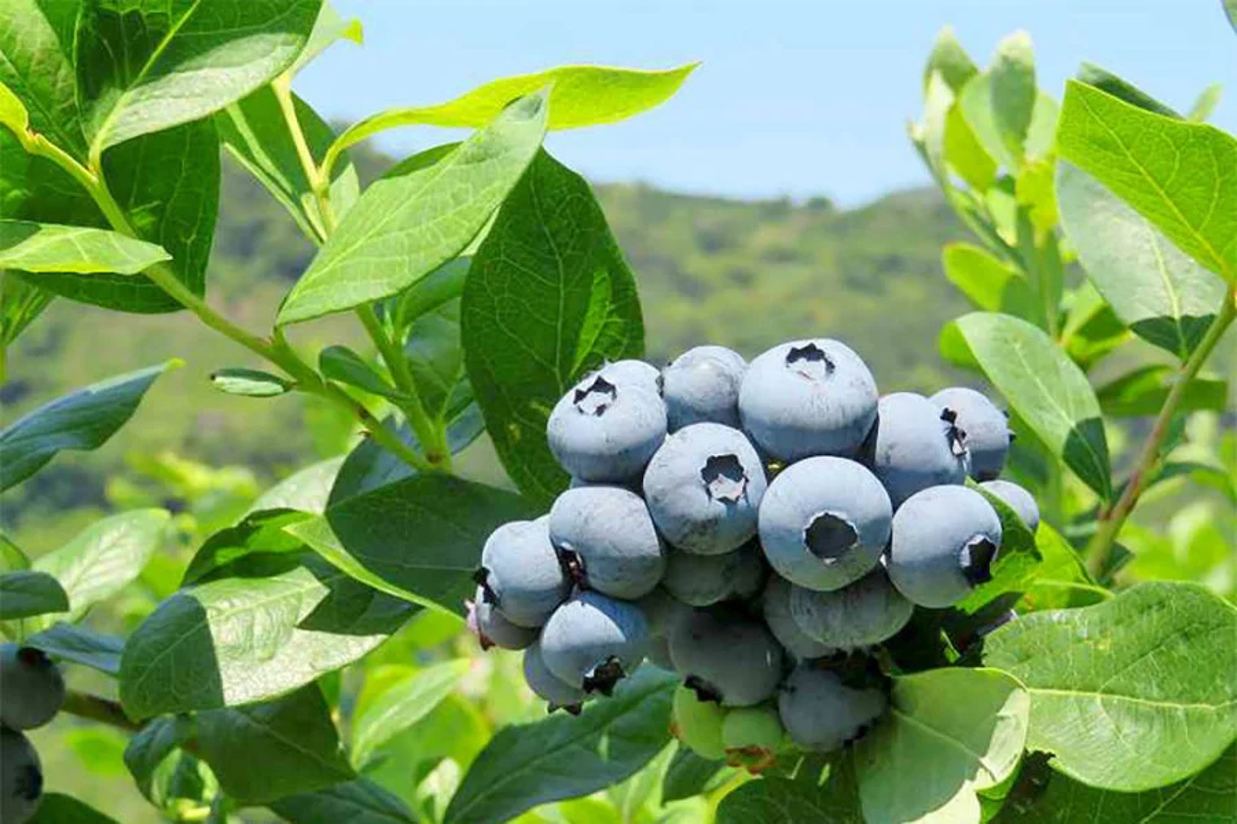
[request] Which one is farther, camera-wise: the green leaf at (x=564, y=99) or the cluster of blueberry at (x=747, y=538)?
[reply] The green leaf, I'd say.
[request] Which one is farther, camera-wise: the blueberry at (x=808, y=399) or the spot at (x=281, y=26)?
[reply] The spot at (x=281, y=26), I'd say.
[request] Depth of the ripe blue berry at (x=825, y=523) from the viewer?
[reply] 263 mm, roughly.
